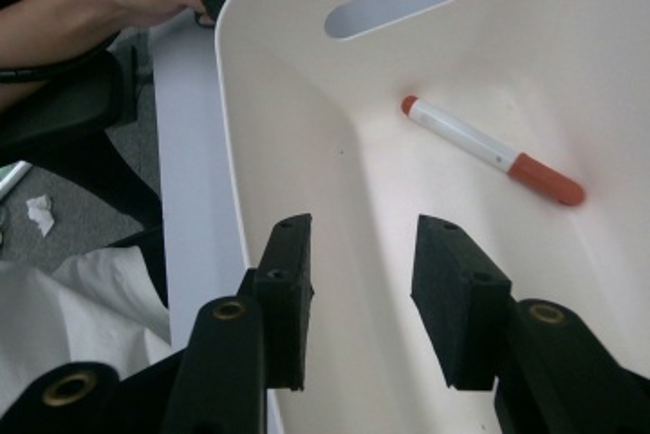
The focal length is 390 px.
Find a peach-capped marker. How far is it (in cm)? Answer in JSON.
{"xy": [526, 169], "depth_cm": 25.1}
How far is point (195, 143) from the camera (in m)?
0.35
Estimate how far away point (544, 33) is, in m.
0.23
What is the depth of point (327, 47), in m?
0.23
